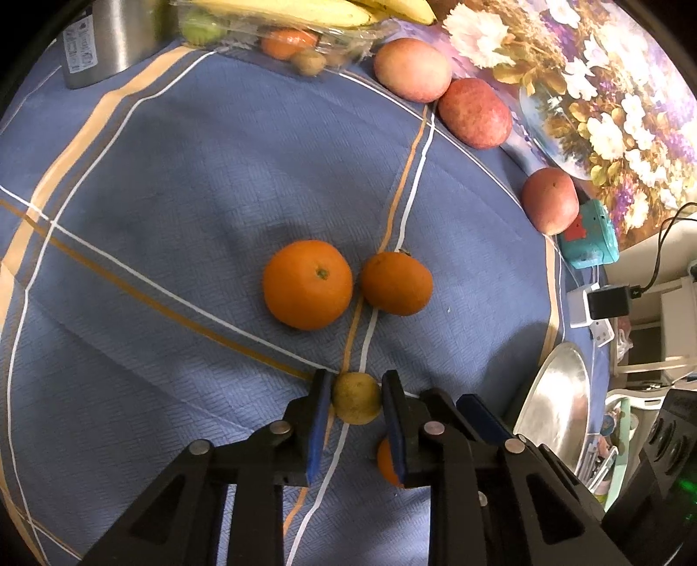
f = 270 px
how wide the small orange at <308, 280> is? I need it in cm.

3.8

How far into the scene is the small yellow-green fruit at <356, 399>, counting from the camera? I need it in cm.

11.5

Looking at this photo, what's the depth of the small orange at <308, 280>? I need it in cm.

10.3

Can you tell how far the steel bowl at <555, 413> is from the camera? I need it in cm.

23.2

